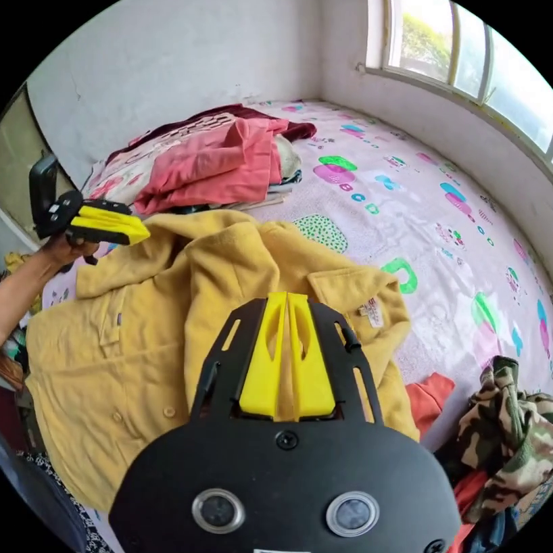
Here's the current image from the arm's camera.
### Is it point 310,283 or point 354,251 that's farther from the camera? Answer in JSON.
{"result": "point 354,251"}

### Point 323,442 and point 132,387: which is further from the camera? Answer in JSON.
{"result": "point 132,387"}

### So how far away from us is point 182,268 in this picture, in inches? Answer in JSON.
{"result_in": 14.4}

